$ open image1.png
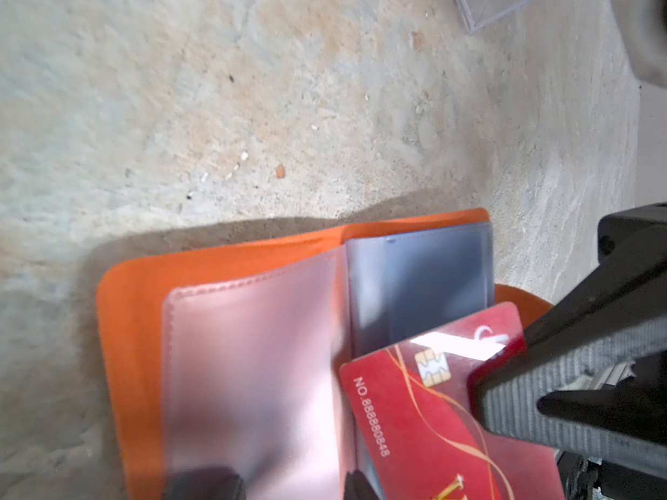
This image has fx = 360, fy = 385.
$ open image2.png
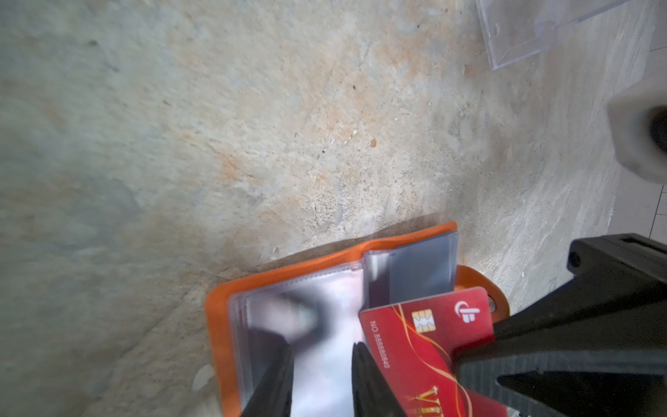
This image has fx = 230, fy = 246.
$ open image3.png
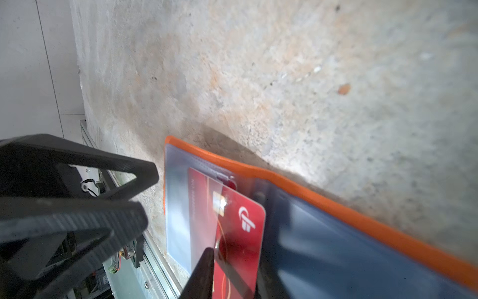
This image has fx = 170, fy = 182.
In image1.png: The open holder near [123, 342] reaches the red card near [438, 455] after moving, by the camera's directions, 8.2 cm to the right, 4.0 cm down and 4.1 cm forward.
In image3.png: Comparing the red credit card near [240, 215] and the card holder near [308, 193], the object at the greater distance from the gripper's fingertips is the card holder.
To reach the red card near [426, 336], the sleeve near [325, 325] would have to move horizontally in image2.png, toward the right.
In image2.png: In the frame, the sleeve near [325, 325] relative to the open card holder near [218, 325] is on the right.
